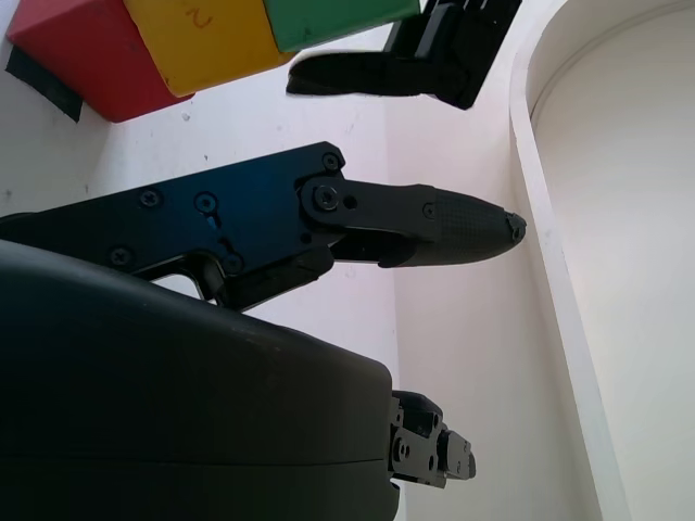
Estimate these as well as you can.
From the lens, pixel [596, 49] is about 1.07 metres away.
The distance between the lens and pixel [497, 265] is 0.81 metres.
Looking through the camera, pixel [488, 346] is about 0.76 metres away.
Looking through the camera, pixel [506, 396] is about 0.72 metres away.
Pixel [114, 113] appears at a camera distance of 0.19 metres.
Seen from the camera, pixel [265, 245] lies at a depth of 0.09 metres.
Measured in 3D, the distance from pixel [488, 346] to pixel [506, 396] is 0.09 metres.
